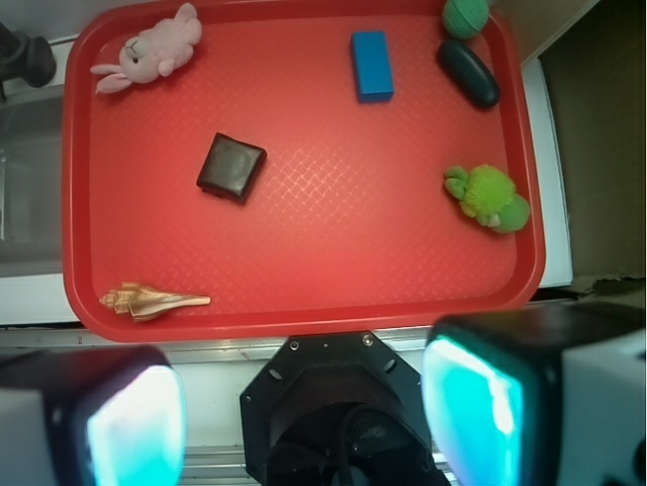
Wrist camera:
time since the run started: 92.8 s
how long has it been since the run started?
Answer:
92.8 seconds
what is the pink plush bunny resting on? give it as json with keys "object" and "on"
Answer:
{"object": "pink plush bunny", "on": "red tray"}
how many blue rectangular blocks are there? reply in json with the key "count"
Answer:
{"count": 1}
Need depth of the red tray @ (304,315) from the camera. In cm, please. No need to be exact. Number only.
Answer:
28
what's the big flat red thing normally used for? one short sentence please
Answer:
it's a tray, normally used for carrying or serving food and drinks.
